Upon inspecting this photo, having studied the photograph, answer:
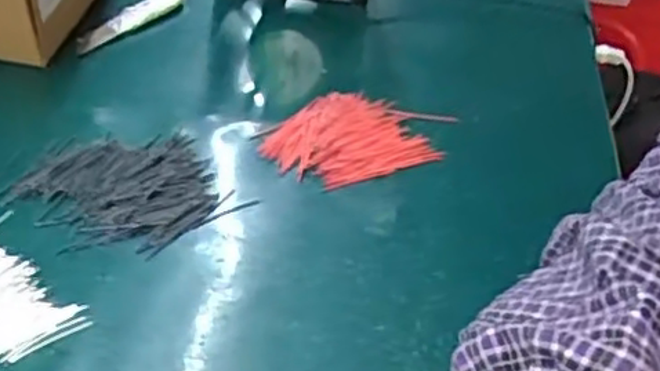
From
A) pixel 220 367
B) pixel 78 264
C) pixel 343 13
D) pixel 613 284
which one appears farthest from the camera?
pixel 343 13

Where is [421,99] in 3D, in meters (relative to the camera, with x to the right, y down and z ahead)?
(0.059, -0.056, 0.541)

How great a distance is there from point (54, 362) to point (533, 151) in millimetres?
314

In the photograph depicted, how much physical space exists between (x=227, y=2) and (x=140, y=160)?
0.208 metres

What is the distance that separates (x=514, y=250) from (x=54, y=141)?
27.2cm

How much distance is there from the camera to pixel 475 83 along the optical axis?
56.7cm

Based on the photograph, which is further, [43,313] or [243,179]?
[243,179]

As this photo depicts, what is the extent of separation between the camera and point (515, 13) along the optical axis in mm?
618

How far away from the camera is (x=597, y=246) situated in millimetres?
334

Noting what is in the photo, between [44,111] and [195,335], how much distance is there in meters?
0.205

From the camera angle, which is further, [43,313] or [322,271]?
[322,271]

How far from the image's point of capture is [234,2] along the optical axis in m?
0.619

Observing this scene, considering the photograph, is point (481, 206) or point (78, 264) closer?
point (78, 264)

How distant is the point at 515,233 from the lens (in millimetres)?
436

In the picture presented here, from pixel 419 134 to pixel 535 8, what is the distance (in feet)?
0.607

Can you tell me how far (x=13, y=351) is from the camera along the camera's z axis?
1.149 ft

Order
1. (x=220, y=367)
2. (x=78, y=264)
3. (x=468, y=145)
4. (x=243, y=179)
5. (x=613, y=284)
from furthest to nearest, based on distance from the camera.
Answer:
1. (x=468, y=145)
2. (x=243, y=179)
3. (x=78, y=264)
4. (x=220, y=367)
5. (x=613, y=284)

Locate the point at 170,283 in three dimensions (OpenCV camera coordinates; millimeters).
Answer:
(-82, 50, 395)

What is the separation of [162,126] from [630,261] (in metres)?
0.283

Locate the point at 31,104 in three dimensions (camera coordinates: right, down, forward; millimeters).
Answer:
(-192, -53, 490)

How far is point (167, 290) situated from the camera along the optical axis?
39.0 centimetres

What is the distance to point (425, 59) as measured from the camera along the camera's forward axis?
57.9 centimetres

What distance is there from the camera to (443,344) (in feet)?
1.241
